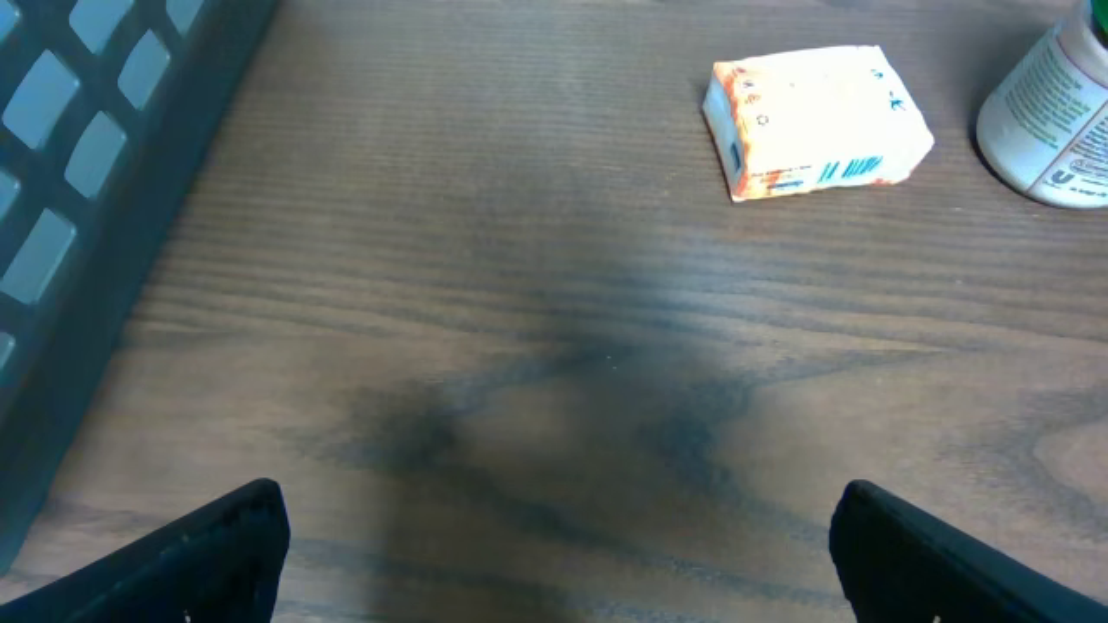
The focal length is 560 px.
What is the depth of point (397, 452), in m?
0.187
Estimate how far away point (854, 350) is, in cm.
20.1
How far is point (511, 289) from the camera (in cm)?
21.1
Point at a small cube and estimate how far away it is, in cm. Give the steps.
Location: (818, 123)
Endpoints: (713, 132), (917, 109)
Apparent span = √((917 - 713)² + (132 - 109)²) = 205 px
Actual span ≈ 7.6 cm
Distance = focal length · actual span / apparent span = 560 · 7.6 / 205 = 20.8 cm
